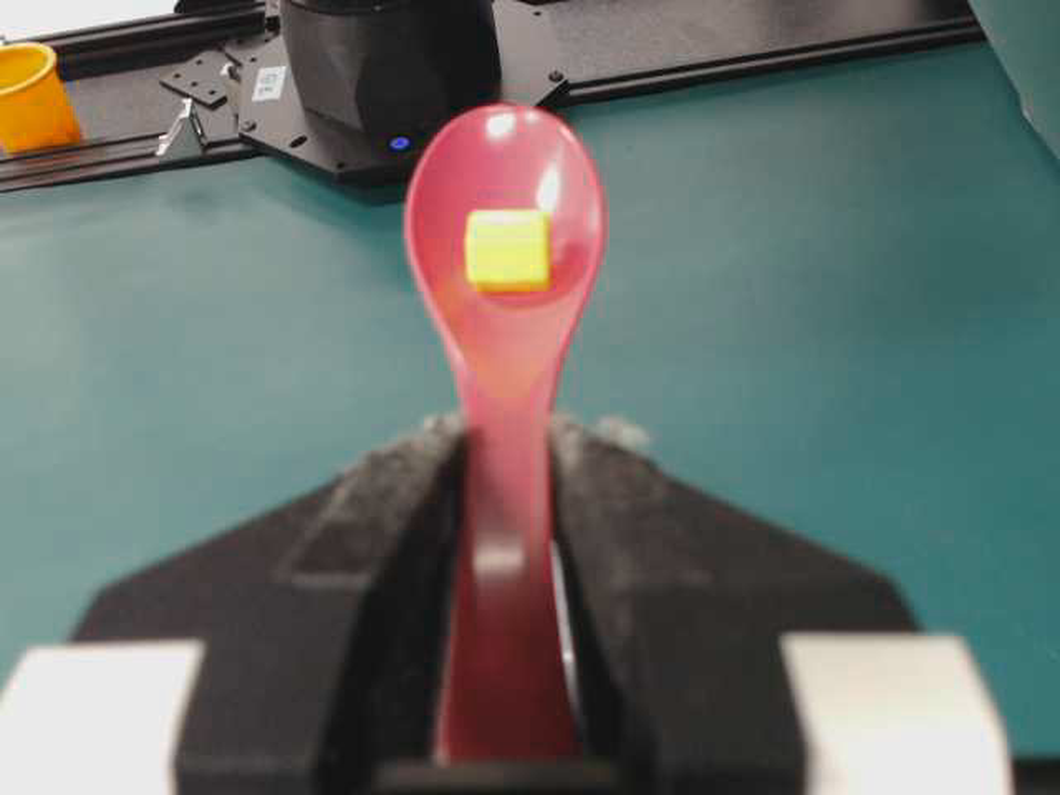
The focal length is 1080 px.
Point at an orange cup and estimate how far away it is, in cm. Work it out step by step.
Location: (33, 91)
Edges: (39, 43), (39, 149)
Size in the image = 149 - 43 = 106 px
Real size ~ 6.4 cm
Depth = focal length * real size / size in the image = 1080 * 6.4 / 106 = 65.2 cm
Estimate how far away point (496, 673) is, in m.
0.153
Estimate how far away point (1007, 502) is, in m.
0.445
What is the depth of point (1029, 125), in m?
0.612
